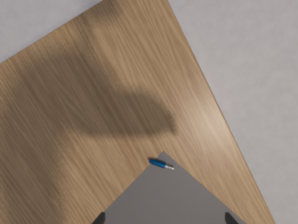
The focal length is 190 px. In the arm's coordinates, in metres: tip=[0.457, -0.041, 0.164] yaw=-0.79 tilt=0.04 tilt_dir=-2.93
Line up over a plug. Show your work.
Plug: at (160, 164)
Where the gripper would land: (165, 154)
Gap right in the image ≈ -0.008 m
Gap up in the image ≈ -0.011 m
Image right, in the arm's axes = (cos(yaw), sin(yaw)) = (cos(-0.79), sin(-0.79)) = (0.704, -0.710)
Image up, in the arm's axes = (-sin(yaw), cos(yaw)) = (0.710, 0.704)
Move = gap right · image right + gap up · image up = -0.008 · (0.704, -0.710) + (-0.011) · (0.710, 0.704) = (-0.013, -0.002) m
New position = tip + move = (0.457, -0.041) + (-0.013, -0.002) = (0.444, -0.043) m
Distance to move = √((-0.013)² + (-0.002)²) = 0.013 m
Lined up before moving (within 0.02 m)? 0.013 < 0.02, so yes
